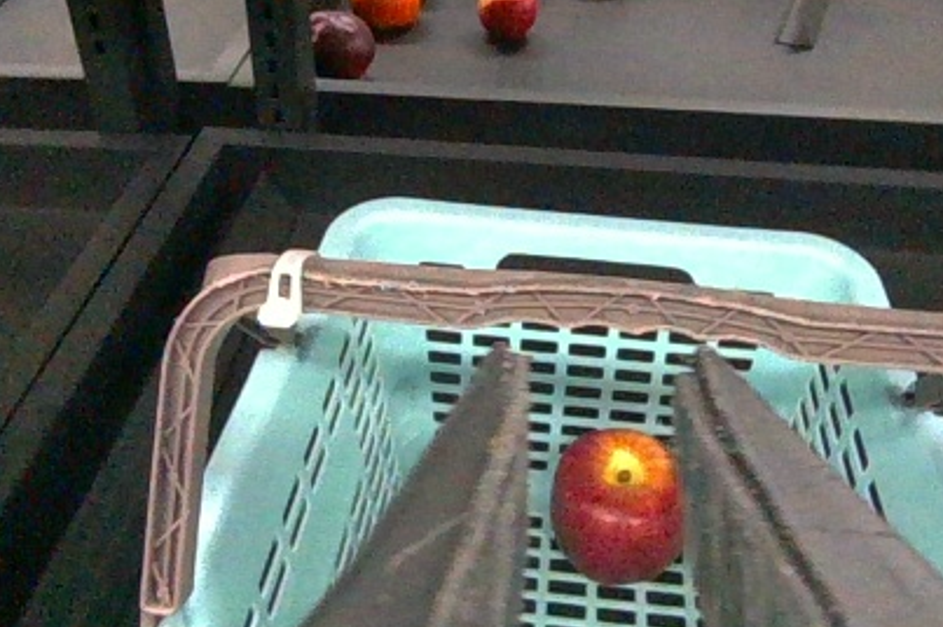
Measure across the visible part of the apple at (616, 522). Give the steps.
Real size: about 7.6 cm
Endpoints: (616, 429), (616, 586)
Size in pixels = 586 - 429 = 157 px
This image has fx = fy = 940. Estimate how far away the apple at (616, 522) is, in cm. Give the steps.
Distance from the camera = focal length * real size / size in pixels = 940 * 7.6 / 157 = 45.5 cm
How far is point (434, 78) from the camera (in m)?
1.073
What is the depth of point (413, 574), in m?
0.066
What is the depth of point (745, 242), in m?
0.509
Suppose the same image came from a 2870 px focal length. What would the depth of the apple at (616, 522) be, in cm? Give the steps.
Distance from the camera = focal length * real size / size in pixels = 2870 * 7.6 / 157 = 138.9 cm
